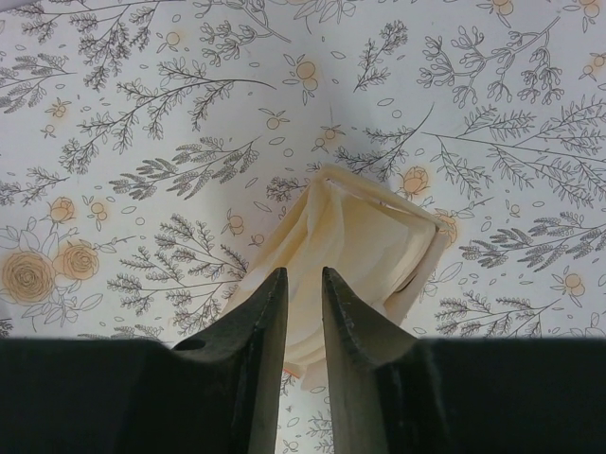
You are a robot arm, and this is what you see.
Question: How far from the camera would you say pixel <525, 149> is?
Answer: Depth: 25.5 centimetres.

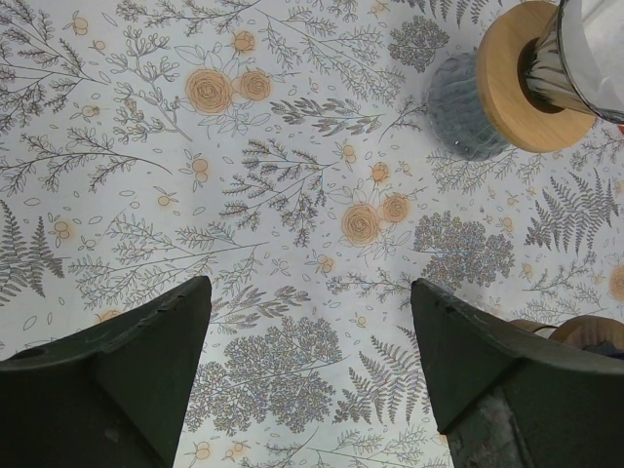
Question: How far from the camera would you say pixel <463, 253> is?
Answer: Depth: 40.4 centimetres.

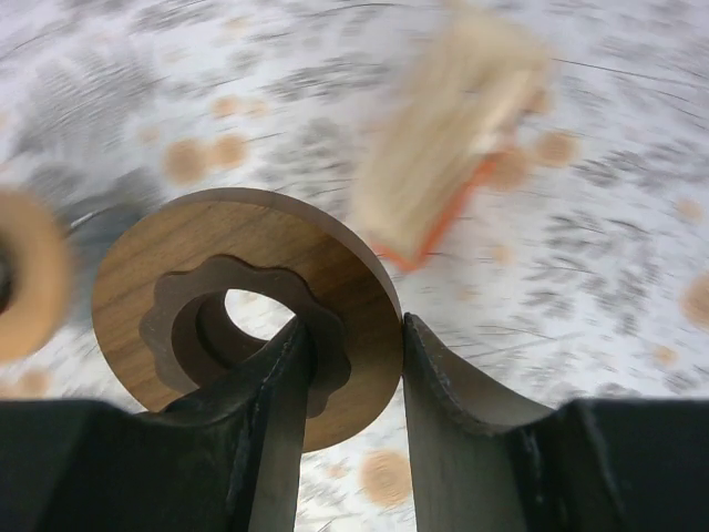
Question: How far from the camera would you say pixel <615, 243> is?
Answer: Depth: 32.3 centimetres.

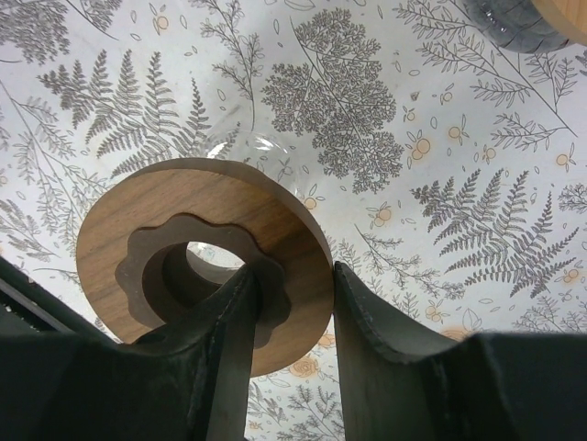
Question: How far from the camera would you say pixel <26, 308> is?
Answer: Depth: 33.1 centimetres.

